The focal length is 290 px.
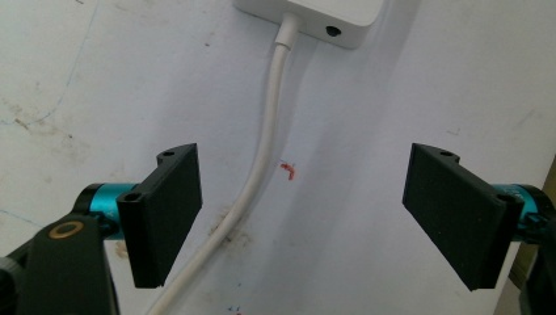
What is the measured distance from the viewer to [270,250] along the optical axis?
0.573 feet

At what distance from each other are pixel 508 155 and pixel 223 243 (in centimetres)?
18.1

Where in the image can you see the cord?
[262,151]

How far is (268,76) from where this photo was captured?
0.177 metres

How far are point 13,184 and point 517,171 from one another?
1.032 feet

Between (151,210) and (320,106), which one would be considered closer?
(151,210)

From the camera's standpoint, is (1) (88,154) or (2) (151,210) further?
(1) (88,154)

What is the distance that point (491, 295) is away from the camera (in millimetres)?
169

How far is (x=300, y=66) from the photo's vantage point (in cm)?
17.6

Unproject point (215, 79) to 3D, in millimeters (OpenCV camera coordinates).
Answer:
(-39, -49, 178)

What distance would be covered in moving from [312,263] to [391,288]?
50 millimetres

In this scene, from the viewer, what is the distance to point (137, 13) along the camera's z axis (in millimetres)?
181

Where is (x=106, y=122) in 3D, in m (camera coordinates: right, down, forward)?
(-0.109, -0.022, 0.180)

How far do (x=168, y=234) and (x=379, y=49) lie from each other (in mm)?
159

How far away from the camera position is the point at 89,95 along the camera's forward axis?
0.593 ft

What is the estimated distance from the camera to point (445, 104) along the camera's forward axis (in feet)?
0.566

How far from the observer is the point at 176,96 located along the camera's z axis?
17.9cm
